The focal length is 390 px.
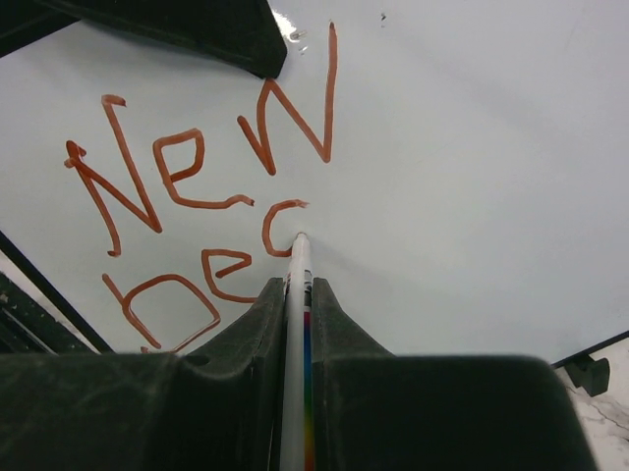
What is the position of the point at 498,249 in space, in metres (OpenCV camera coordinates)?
(0.102, 0.007, 0.216)

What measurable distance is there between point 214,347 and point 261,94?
0.112 meters

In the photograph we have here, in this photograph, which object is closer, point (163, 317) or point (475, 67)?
point (475, 67)

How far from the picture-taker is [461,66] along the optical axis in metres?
0.168

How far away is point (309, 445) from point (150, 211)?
0.420 feet

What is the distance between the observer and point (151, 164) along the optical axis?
0.163 meters

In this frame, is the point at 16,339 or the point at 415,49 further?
the point at 16,339

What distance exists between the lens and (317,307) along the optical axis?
0.374 feet

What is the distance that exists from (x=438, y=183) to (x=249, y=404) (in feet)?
0.514

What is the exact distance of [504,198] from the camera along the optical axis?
201 mm

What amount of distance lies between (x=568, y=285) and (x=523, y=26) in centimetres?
15.6

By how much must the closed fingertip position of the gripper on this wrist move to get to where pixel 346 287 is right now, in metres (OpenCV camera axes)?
(0.022, 0.008, 0.059)

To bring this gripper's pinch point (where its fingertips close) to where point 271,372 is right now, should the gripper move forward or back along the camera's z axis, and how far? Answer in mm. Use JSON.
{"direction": "back", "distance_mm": 55}

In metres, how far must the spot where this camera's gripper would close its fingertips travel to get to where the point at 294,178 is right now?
0.055

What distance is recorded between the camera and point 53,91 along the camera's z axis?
14.5 cm

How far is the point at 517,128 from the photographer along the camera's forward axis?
18.5 centimetres

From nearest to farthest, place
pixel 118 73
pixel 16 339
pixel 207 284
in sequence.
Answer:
pixel 118 73 < pixel 207 284 < pixel 16 339

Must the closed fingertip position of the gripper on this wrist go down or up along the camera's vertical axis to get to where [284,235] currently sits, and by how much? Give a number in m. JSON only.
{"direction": "up", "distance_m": 0.020}

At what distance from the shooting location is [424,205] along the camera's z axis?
195mm

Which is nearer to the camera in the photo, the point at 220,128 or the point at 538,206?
the point at 220,128

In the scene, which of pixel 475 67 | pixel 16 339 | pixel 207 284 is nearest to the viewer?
pixel 475 67

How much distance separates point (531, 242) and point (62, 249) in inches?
9.47

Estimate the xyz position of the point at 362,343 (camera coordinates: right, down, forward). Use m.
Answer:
(0.010, 0.024, 0.088)

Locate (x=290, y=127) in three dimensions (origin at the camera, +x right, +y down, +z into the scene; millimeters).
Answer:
(-12, -48, 167)

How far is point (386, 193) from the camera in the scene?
0.189m

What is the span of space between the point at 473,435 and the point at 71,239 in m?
0.187

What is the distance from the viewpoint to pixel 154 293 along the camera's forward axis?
0.190 metres
